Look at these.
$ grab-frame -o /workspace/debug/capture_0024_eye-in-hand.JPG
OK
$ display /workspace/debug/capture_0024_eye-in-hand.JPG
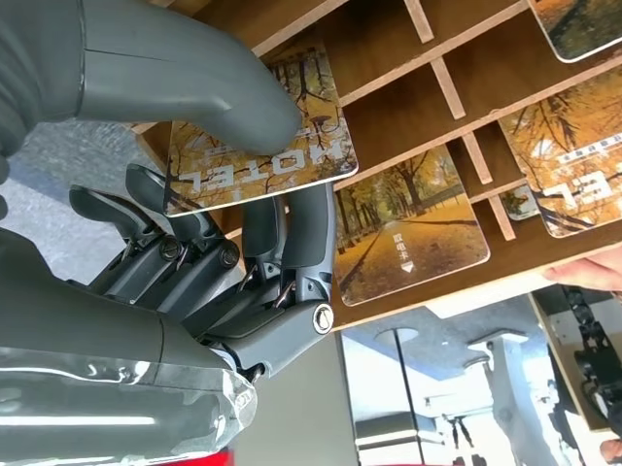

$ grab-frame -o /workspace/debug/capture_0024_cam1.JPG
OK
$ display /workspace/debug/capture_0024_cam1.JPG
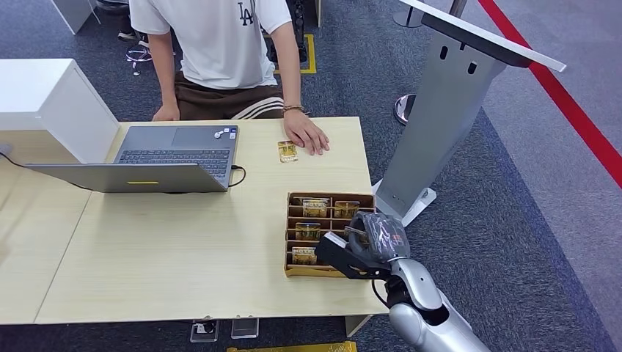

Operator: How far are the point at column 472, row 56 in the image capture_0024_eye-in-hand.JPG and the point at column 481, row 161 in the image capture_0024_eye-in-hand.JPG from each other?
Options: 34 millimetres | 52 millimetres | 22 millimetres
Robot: 34 millimetres
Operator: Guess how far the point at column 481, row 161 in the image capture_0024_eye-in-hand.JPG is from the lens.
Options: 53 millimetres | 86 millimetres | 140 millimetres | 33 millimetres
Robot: 140 millimetres
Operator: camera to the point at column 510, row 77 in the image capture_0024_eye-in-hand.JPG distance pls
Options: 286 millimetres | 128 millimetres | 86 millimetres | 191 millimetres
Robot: 128 millimetres
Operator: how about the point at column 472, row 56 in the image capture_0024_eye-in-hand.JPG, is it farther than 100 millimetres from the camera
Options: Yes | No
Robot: Yes
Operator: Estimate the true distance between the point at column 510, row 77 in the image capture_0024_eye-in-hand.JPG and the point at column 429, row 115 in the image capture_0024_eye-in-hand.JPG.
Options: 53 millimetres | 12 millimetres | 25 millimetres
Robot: 25 millimetres
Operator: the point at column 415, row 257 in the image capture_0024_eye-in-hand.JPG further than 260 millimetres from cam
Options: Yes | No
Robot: No
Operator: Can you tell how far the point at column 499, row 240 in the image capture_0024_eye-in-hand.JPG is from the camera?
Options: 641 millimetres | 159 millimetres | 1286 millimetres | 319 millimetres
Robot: 159 millimetres
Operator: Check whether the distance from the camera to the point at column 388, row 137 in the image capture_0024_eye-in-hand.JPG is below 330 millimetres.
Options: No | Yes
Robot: Yes
